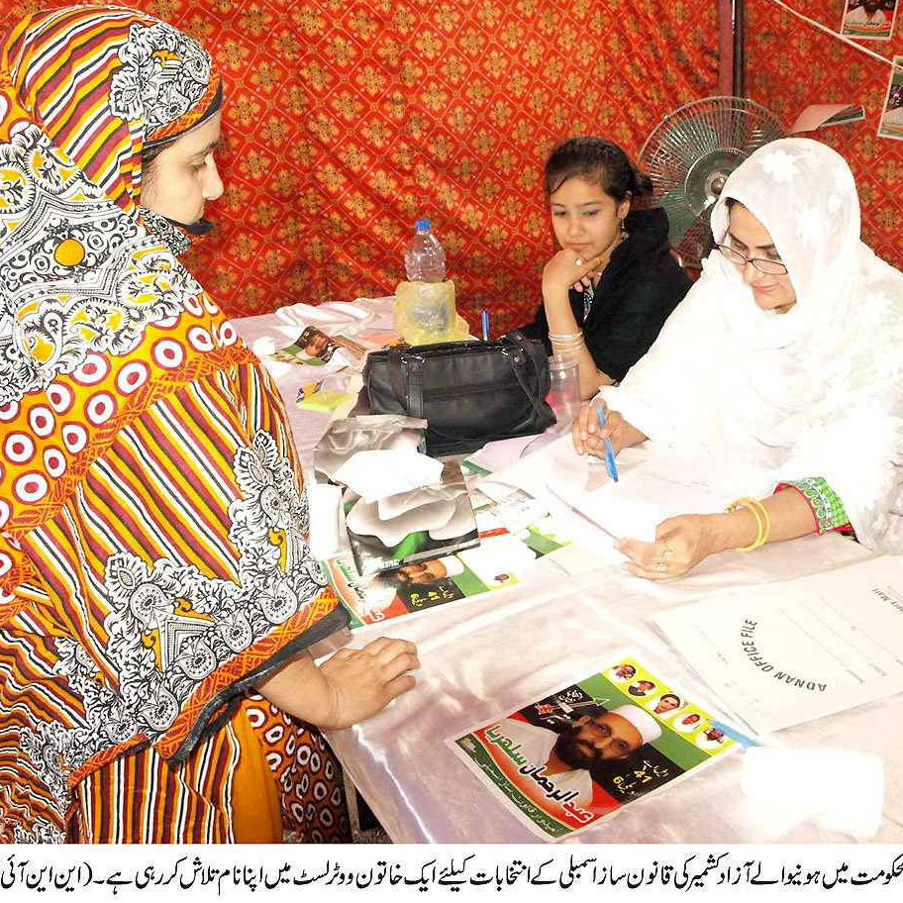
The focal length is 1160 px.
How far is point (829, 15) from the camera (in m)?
3.234
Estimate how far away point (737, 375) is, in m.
1.791
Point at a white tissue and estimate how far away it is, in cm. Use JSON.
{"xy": [819, 785], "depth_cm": 106.1}
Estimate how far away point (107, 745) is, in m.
1.164
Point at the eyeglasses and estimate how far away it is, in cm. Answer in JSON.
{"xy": [755, 262], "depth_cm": 165.9}
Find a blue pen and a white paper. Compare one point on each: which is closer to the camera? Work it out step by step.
Blue pen: at (608, 447), depth ≈ 160.9 cm
White paper: at (835, 638), depth ≈ 123.3 cm
Comparison: 123.3 < 160.9
Closer: white paper
